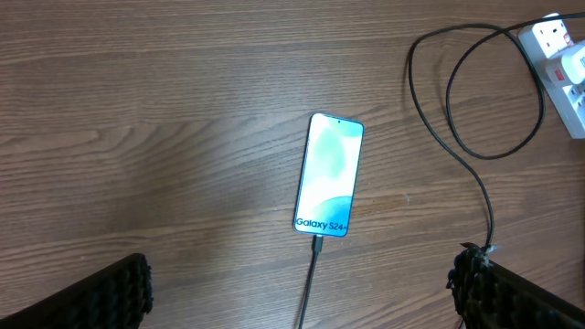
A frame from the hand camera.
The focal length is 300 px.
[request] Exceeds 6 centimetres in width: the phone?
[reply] Yes.
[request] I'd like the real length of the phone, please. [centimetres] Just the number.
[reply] 15.7
